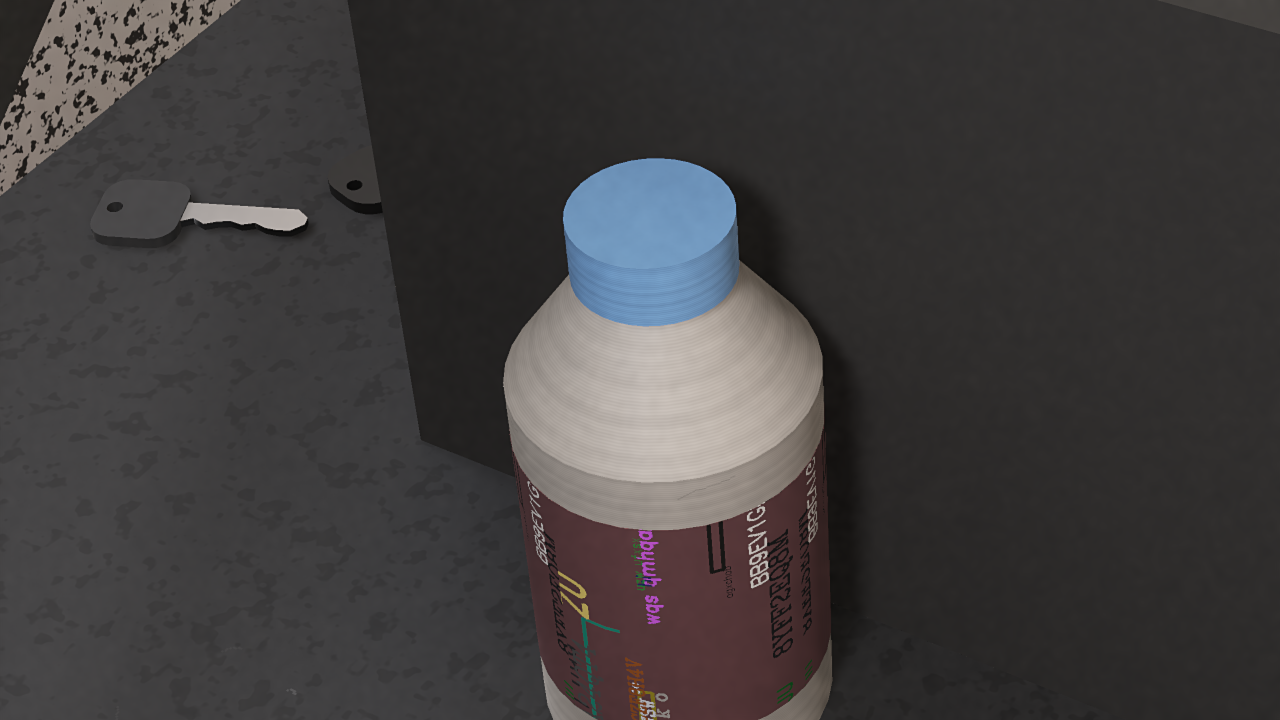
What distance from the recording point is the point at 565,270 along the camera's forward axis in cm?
55.5

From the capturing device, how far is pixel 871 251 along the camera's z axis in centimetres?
50.4

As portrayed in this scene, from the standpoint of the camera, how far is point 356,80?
720 millimetres

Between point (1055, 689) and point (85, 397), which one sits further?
point (85, 397)

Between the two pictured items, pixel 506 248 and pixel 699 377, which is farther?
pixel 506 248

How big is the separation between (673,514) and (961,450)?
0.065m

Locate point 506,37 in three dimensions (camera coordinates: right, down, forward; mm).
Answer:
(-25, -60, 521)

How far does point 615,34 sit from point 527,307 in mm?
82

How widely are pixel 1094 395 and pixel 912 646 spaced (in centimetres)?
9.0

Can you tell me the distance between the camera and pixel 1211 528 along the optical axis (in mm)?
501

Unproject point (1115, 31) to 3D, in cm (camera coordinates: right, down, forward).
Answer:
(7.5, -5.2, 44.2)

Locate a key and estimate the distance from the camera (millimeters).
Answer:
(174, 210), 680 millimeters

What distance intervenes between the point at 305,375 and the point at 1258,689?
0.232 meters

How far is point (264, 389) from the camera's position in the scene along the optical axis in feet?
2.083

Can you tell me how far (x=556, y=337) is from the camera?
49.3cm

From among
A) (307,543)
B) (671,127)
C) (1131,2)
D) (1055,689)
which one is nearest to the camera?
(1131,2)

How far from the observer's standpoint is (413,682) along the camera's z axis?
567 millimetres

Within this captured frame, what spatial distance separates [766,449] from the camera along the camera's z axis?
489mm
